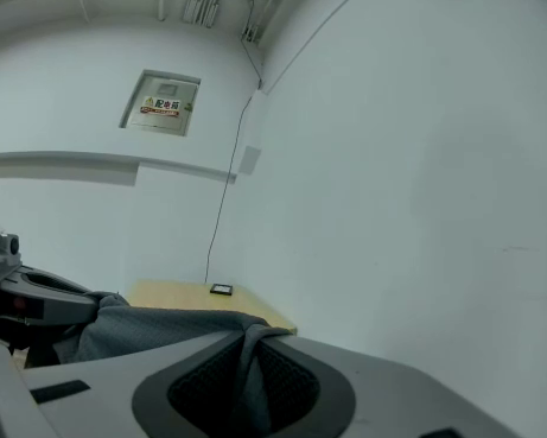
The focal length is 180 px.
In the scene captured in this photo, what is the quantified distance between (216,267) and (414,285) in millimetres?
1121

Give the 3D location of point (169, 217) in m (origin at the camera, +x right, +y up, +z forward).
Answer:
(-0.669, 0.018, 1.038)

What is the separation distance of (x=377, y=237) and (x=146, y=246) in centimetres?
118.9

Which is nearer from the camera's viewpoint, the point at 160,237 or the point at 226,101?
the point at 160,237

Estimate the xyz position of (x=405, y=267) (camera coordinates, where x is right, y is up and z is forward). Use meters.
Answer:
(0.281, -0.095, 0.330)

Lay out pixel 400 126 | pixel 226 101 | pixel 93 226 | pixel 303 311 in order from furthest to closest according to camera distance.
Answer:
pixel 226 101 > pixel 93 226 > pixel 303 311 > pixel 400 126

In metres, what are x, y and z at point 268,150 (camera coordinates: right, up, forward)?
(-0.024, 0.416, 1.058)

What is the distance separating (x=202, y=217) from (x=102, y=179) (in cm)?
78.0

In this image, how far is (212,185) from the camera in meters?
1.193

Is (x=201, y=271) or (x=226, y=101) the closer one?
(x=201, y=271)

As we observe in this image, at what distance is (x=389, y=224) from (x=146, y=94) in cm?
165.5

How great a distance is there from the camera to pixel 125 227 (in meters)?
0.964

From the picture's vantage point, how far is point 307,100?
75.8 centimetres

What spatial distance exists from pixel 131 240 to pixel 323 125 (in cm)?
120.7

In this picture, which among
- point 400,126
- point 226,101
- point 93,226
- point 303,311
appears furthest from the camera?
point 226,101

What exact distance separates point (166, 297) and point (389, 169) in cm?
91.9

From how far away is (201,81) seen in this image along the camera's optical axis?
3.889 feet

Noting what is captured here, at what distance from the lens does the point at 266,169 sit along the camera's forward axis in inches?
41.09

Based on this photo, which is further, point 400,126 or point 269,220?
point 269,220

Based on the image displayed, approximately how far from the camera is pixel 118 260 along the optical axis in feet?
3.006

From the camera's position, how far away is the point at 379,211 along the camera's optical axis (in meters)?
0.413

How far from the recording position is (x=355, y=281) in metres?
0.431

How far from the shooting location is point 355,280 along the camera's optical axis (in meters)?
0.431
